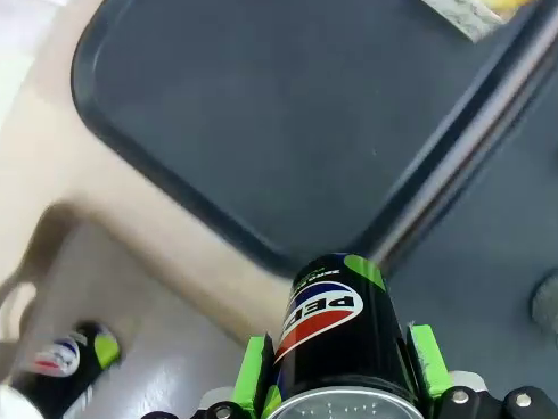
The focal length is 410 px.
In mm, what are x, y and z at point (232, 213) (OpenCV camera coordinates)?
(-32, 2, 287)

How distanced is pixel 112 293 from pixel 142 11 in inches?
8.52

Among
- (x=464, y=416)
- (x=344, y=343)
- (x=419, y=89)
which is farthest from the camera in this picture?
(x=419, y=89)

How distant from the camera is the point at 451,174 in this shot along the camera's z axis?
0.265 m

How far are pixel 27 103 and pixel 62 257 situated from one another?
0.434 feet

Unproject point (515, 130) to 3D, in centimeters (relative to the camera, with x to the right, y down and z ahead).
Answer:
(16.5, -5.9, 25.4)

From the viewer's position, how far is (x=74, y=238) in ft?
0.999

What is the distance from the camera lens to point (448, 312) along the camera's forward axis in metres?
0.283

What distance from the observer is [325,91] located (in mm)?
265

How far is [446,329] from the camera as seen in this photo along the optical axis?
285 mm

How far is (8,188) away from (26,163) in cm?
3.2

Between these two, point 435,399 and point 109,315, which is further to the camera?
point 109,315

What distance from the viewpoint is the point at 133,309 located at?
0.309 metres

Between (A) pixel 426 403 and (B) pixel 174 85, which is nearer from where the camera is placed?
(A) pixel 426 403

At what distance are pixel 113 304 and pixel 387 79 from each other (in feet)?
0.881

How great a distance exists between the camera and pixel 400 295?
0.932ft

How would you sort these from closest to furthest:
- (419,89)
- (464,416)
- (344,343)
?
(464,416), (344,343), (419,89)

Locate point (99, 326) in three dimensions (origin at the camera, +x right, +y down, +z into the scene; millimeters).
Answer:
(-151, 93, 311)

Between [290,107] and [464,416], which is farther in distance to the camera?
[290,107]

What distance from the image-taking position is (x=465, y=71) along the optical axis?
9.89 inches

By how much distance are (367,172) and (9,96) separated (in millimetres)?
301

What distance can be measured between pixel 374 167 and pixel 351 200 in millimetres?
27

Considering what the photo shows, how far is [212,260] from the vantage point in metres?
0.297
